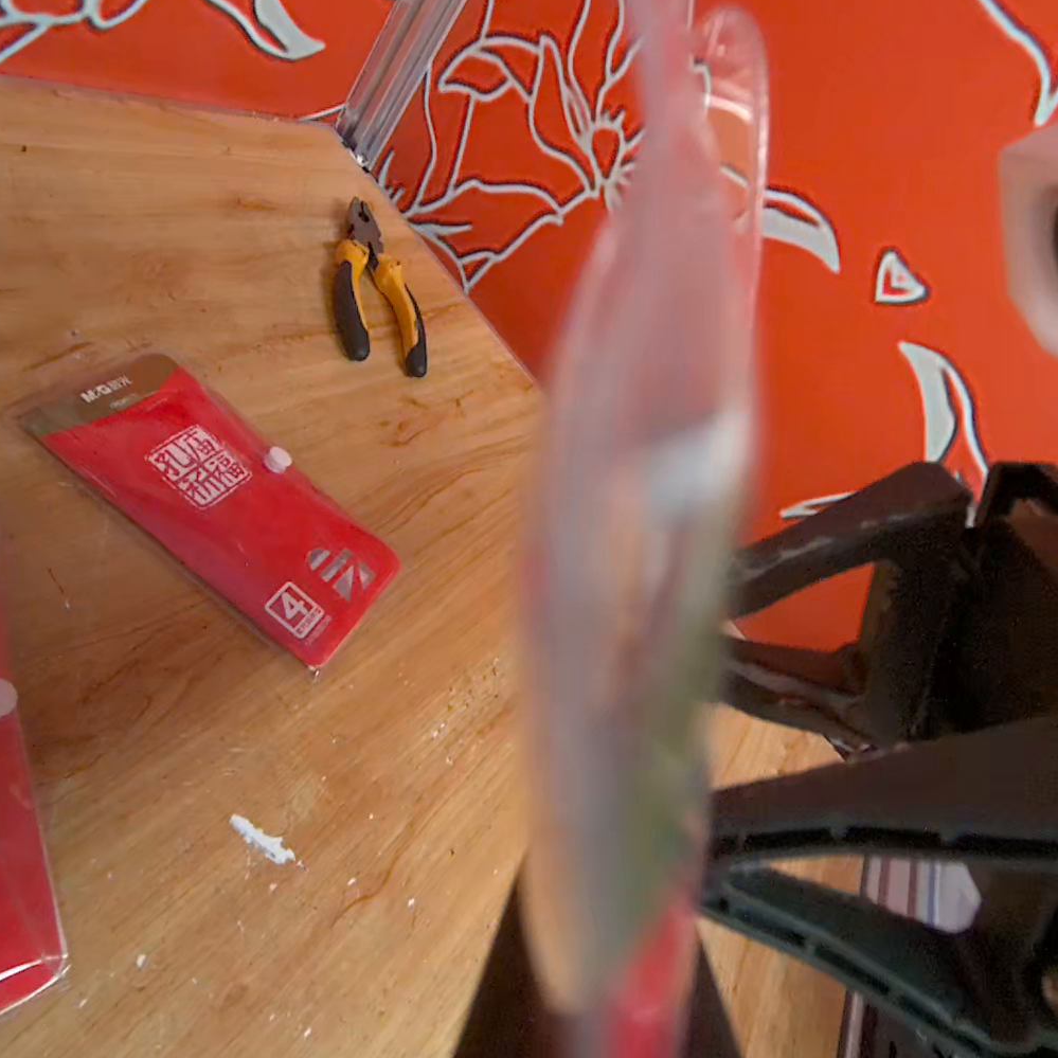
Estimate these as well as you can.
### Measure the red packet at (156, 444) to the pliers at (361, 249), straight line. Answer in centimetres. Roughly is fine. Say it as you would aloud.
Twenty-three centimetres.

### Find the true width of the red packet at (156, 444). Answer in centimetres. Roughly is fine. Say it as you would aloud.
Seven centimetres.

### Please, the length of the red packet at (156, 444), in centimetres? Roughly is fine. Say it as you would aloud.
Sixteen centimetres.

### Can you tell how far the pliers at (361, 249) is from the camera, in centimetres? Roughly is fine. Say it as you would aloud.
Fifty-two centimetres.

